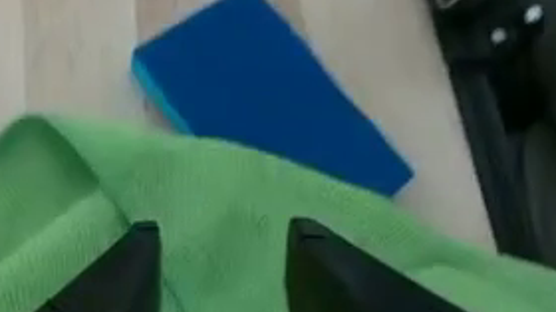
Compute the depth of the spot at (320, 157) in camera coordinates.

Approximately 9.9 inches.

Depth reading at the spot at (513, 233)?

Roughly 11.3 inches.

Is the spot at (298, 301) in excess of 2.2 inches from the lens?

Yes.

How far is the spot at (6, 10) from where the picture was taken?

Roughly 9.5 inches from the viewpoint.

I want to know how far the spot at (473, 74) is from the camera.

12.1 inches or so.

depth from camera for the spot at (217, 102)

It's about 9.6 inches away.

Using depth, how far is the spot at (298, 301) from the spot at (473, 74)?

About 9.1 inches.

Range to the spot at (167, 74)?

About 9.5 inches from the camera.

